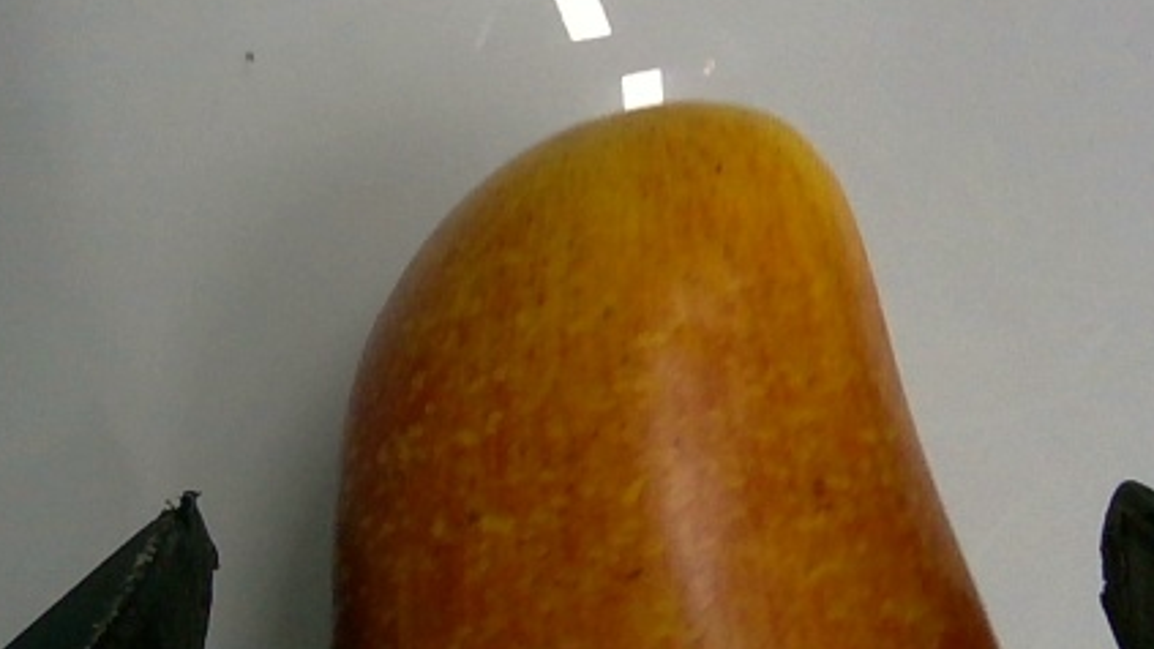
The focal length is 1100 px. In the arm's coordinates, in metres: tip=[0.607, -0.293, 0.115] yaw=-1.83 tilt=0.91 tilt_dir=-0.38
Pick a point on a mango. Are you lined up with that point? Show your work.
Mango: pixel (677, 565)
Spot straight below the gripper: (652, 535)
Error right in the picture ≈ -0.003 m
Error up in the picture ≈ -0.005 m
Picture right, in the arm's axes = (cos(yaw), sin(yaw)) = (cos(-1.83), sin(-1.83)) = (-0.256, -0.967)
Picture up, in the arm's axes = (-sin(yaw), cos(yaw)) = (0.967, -0.256)
Move = error right * picture right + error up * picture up = -0.003 * (-0.256, -0.967) + (-0.005) * (0.967, -0.256) = (-0.004, 0.004) m
Target = tip + move = (0.607, -0.293) + (-0.004, 0.004) = (0.603, -0.289) m
Distance to move = sqrt((-0.004)^2 + 0.004^2) = 0.006 m
Lined up (within 0.02 m)? 0.006 < 0.02, so yes
